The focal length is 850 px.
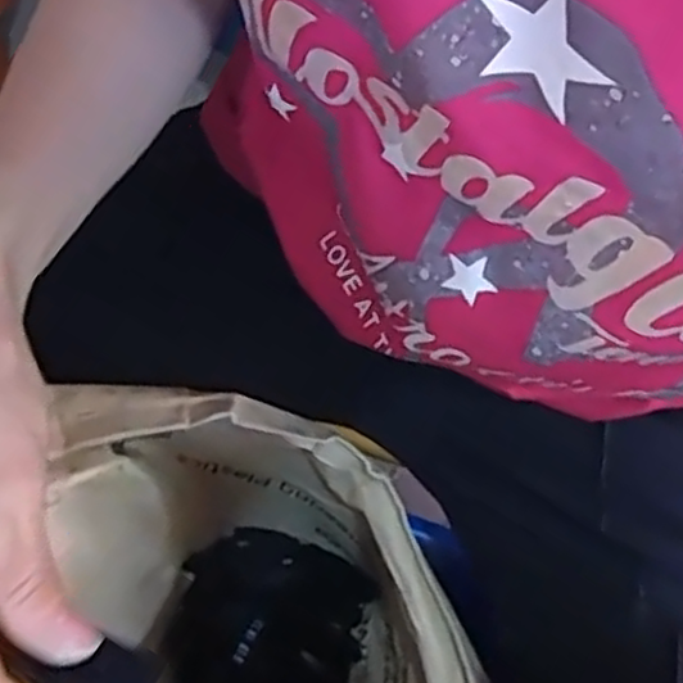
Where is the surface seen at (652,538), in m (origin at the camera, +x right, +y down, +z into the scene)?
(0.145, 0.090, 0.406)

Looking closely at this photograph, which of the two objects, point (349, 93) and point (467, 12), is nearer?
point (467, 12)

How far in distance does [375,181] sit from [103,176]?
0.349ft

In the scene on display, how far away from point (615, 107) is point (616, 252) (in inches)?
2.60

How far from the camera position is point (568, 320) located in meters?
0.29

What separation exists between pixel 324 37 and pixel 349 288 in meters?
0.14

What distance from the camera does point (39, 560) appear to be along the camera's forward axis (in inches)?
9.85

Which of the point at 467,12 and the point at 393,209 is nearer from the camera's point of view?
the point at 467,12

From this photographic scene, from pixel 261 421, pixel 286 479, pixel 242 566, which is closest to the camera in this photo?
pixel 261 421

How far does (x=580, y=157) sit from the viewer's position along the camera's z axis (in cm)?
23.1

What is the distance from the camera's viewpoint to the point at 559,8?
0.652 ft

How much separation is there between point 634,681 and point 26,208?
330 mm

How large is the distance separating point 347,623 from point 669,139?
508 millimetres

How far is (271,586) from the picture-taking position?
638mm

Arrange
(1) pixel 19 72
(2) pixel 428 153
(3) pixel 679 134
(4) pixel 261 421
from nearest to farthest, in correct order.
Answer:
(3) pixel 679 134 → (2) pixel 428 153 → (1) pixel 19 72 → (4) pixel 261 421

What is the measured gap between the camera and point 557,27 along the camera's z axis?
0.20 meters

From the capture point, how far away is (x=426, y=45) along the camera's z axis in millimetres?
226

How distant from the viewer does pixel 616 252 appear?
0.26 m

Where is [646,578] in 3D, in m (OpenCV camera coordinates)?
(0.141, 0.107, 0.403)

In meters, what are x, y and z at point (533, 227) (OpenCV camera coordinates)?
(0.064, -0.038, 0.278)

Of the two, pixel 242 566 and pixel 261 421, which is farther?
pixel 242 566

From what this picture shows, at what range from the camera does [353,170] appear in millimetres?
325

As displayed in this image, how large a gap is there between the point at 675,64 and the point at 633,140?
25 millimetres
